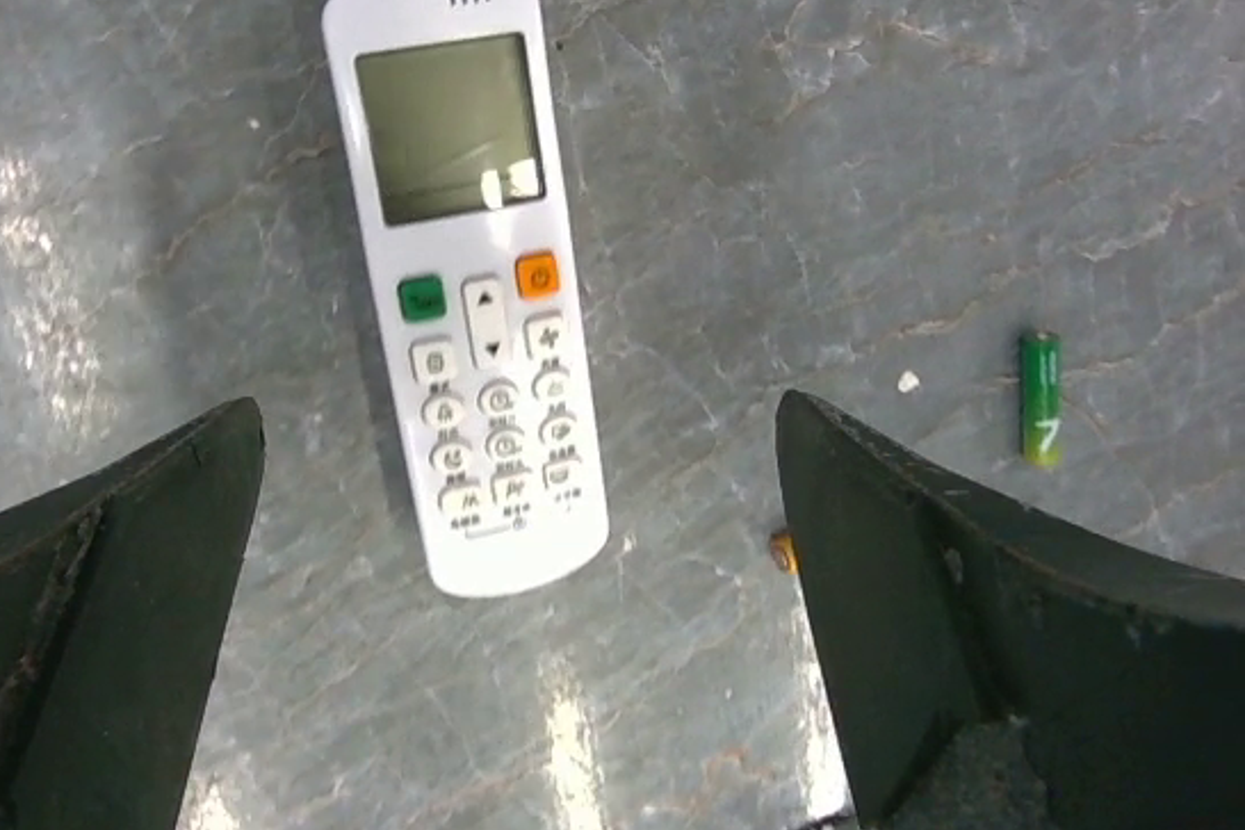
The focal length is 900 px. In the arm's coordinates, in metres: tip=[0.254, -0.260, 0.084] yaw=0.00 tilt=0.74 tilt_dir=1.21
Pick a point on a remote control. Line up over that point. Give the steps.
Remote control: pixel (473, 272)
Where the gripper would land: (445, 354)
Error right in the image ≈ 0.006 m
Error up in the image ≈ 0.018 m
Image right, in the arm's axes = (cos(yaw), sin(yaw)) = (cos(0.00), sin(0.00)) = (1.000, 0.000)
Image up, in the arm's axes = (-sin(yaw), cos(yaw)) = (0.000, 1.000)
Move = error right × image right + error up × image up = 0.006 × (1.000, 0.000) + 0.018 × (0.000, 1.000) = (0.006, 0.018) m
Goal = tip + move = (0.254, -0.260) + (0.006, 0.018) = (0.260, -0.242) m
Distance to move = √(0.006² + 0.018²) = 0.019 m
Lined up before the move (within 0.02 m)? 0.019 < 0.02, so yes
